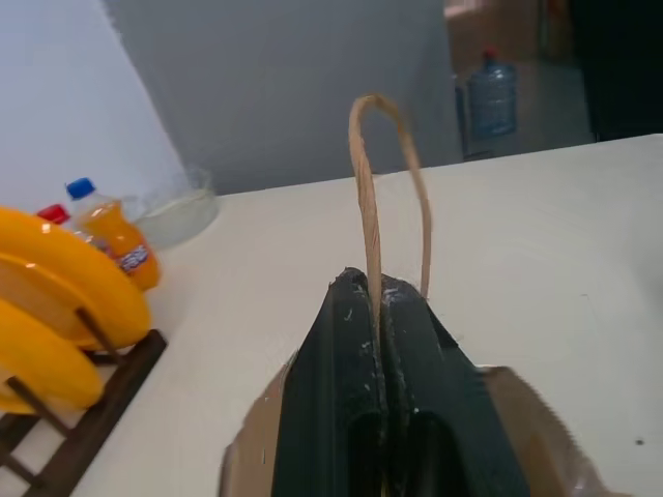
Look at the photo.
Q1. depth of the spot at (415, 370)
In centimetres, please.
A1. 6.1 cm or so.

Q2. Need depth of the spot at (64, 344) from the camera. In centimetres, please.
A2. Estimated at 28.3 cm.

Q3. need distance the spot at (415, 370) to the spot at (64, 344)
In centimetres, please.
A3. ~30.2 cm

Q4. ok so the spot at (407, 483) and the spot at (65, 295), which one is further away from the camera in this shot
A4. The spot at (65, 295).

